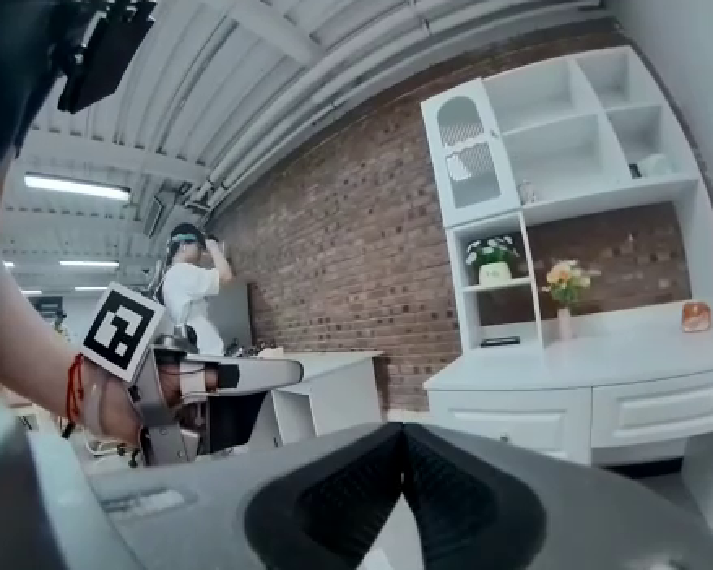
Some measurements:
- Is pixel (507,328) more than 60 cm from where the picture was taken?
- yes
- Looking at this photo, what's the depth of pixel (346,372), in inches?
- about 46.5 in
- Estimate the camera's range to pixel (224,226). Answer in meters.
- about 3.044 m
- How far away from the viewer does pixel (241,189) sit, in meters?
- about 2.760 m
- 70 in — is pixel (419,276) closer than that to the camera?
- yes
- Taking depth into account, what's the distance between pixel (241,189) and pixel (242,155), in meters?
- about 0.539 m
